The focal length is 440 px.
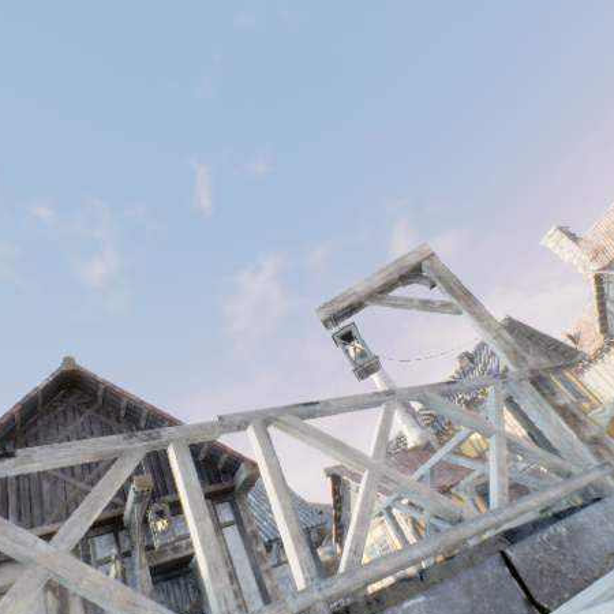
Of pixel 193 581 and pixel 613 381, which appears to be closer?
pixel 193 581

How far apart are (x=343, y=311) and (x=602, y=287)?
89.0 feet

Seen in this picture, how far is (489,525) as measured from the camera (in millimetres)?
2576

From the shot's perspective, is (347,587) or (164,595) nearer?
(347,587)

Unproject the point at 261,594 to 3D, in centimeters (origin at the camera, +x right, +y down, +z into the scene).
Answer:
(-81, 502, 719)

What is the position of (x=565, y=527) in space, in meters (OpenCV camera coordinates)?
(1.59, 1.38, 2.73)

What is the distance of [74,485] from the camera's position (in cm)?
706

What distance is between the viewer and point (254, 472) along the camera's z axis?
7.92 m

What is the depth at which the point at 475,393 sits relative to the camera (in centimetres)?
2052

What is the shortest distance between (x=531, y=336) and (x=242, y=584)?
20.6 m

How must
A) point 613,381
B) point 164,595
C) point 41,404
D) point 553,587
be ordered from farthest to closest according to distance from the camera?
point 613,381, point 164,595, point 41,404, point 553,587

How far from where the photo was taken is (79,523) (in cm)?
174

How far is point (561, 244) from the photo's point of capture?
100.0ft

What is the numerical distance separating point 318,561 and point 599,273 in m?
23.1

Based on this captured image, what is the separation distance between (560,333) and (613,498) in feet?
107

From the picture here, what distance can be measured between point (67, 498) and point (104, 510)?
0.64 metres

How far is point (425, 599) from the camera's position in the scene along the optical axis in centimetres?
202

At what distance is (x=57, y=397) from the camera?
8.09 m

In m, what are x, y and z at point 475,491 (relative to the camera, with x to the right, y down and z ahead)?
(7.11, 7.98, 18.59)

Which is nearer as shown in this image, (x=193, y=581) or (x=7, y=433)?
(x=7, y=433)

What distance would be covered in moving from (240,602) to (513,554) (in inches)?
245

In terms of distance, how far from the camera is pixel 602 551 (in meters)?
2.70

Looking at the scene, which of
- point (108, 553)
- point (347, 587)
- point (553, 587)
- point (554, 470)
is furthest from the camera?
point (108, 553)
